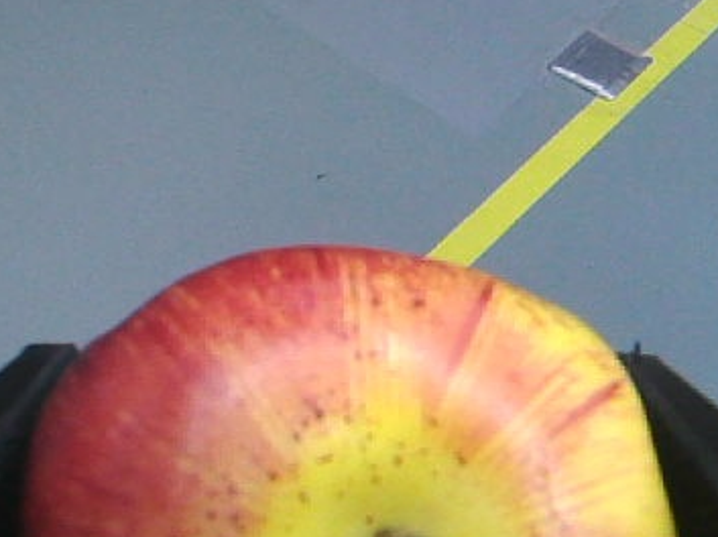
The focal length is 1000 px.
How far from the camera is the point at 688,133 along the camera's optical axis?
1.447m

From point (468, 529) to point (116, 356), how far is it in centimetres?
3.9

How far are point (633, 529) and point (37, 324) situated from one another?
1.324 meters

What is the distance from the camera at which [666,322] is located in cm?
127.8

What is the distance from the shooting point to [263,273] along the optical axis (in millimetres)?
108

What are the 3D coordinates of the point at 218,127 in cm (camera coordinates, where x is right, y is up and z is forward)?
(-21.4, 21.6, 152.2)

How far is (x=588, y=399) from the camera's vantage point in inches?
4.14

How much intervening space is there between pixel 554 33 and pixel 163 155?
644mm

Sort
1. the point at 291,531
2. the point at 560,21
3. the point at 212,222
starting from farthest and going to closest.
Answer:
the point at 560,21 > the point at 212,222 > the point at 291,531

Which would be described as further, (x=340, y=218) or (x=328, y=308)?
(x=340, y=218)

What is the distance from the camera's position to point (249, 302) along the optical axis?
0.346 feet

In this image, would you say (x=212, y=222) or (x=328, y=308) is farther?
(x=212, y=222)

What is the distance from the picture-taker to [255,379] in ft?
0.329

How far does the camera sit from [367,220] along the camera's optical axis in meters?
1.401

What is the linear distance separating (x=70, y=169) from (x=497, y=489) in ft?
4.836

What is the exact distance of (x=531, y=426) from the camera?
102 millimetres

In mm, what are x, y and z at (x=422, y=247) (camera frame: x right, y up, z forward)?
(86, 29, 1369)

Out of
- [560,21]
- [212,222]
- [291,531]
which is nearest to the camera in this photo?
[291,531]

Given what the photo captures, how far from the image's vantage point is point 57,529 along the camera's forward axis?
0.099 meters

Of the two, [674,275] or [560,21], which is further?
[560,21]

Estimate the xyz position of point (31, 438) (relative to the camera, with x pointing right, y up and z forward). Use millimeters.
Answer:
(-33, -17, 105)

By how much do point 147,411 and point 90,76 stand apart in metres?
1.595
